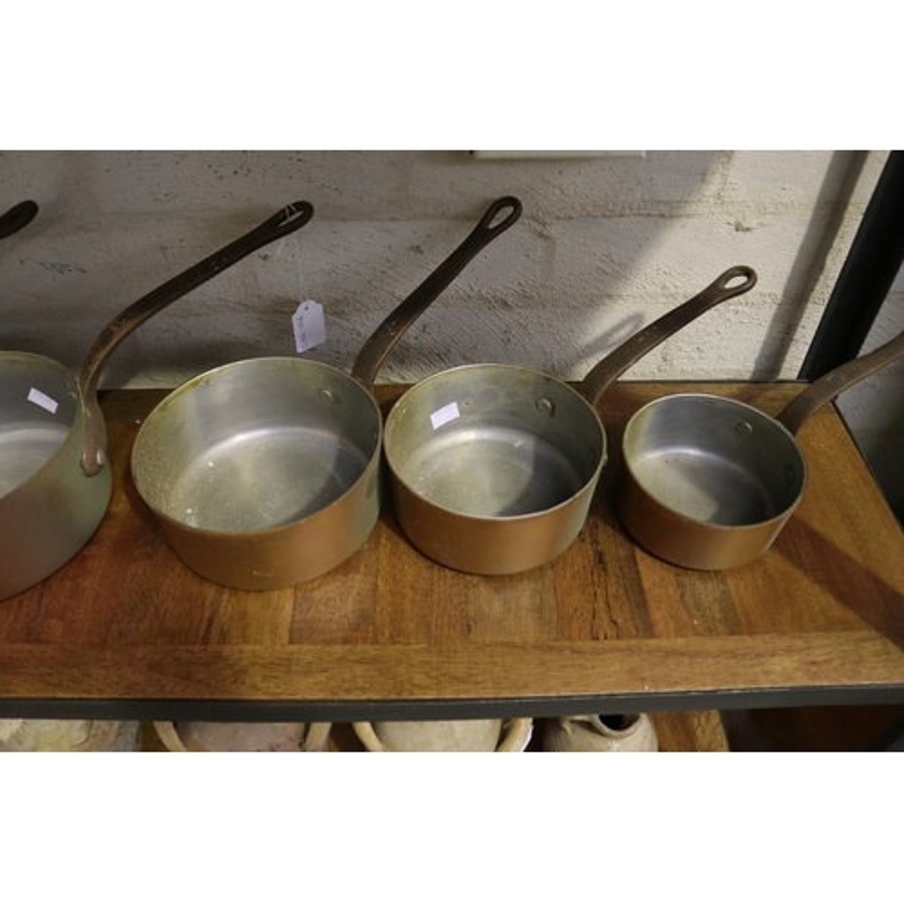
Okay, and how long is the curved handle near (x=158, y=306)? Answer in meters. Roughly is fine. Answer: 0.22 meters.
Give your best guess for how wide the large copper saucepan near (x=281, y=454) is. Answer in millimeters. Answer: 158 millimeters.
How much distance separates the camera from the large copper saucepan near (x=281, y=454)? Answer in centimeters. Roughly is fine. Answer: 86 centimeters.
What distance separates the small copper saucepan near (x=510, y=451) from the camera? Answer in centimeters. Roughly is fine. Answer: 86 centimeters.
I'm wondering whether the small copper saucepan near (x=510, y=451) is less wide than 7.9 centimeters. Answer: No.
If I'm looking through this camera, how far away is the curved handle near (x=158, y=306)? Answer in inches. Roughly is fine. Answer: 31 inches.
